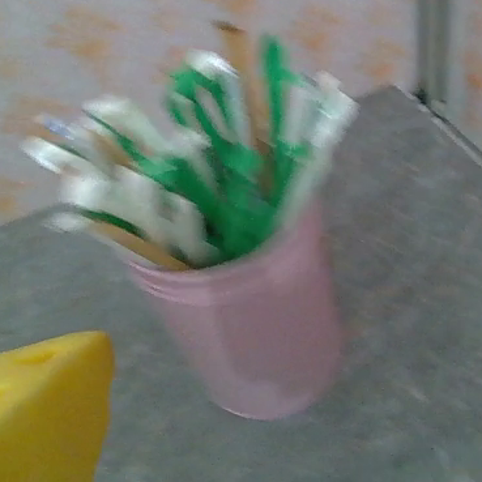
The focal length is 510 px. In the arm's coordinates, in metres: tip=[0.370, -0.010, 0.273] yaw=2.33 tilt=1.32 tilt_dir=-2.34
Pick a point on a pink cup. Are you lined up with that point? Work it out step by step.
Pink cup: pixel (254, 321)
Where the gripper would land if it went straight down: below the image
Error right in the image ≈ -0.056 m
Error up in the image ≈ 0.101 m
Image right, in the arm's axes = (cos(yaw), sin(yaw)) = (cos(2.33), sin(2.33)) = (-0.688, 0.725)
Image up, in the arm's axes = (-sin(yaw), cos(yaw)) = (-0.725, -0.688)
Move = error right * image right + error up * image up = -0.056 * (-0.688, 0.725) + 0.101 * (-0.725, -0.688) = (-0.035, -0.110) m
Goal = tip + move = (0.370, -0.010) + (-0.035, -0.110) = (0.335, -0.120) m
Length of the move = sqrt((-0.035)^2 + (-0.110)^2) = 0.115 m
Lined up (within 0.02 m)? 0.115 >= 0.02, so no
